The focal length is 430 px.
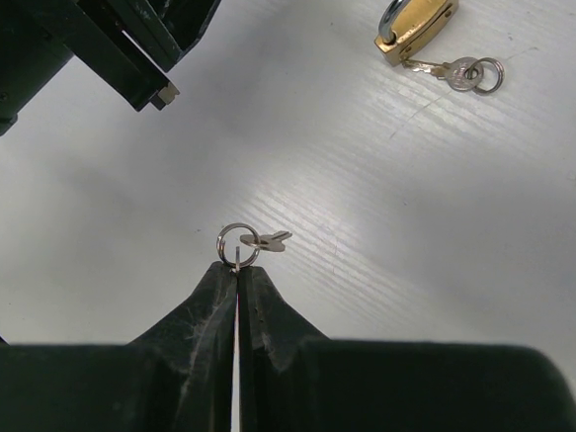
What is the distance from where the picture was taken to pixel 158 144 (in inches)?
10.24

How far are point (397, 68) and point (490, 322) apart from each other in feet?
0.423

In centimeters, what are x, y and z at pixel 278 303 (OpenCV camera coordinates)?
(-0.3, 2.1, 10.3)

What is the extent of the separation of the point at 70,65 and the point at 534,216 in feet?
0.937

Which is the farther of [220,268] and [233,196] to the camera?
[233,196]

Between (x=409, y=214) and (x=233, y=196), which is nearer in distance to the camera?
(x=409, y=214)

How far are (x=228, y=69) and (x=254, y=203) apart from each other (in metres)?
0.076

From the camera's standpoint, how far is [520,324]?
0.207 metres

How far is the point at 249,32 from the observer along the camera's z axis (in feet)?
0.759

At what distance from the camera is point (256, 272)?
0.433 feet

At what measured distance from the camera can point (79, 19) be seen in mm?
108

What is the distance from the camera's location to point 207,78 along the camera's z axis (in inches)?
9.58

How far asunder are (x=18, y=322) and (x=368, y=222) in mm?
295

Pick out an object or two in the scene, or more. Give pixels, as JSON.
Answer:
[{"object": "small key", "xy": [267, 241]}, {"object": "key ring", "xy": [233, 245]}]

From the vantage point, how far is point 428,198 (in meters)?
0.213

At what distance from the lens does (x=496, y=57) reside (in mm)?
196

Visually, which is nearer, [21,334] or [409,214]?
[409,214]

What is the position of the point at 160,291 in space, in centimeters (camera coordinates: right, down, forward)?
(-8.5, 5.0, 27.5)
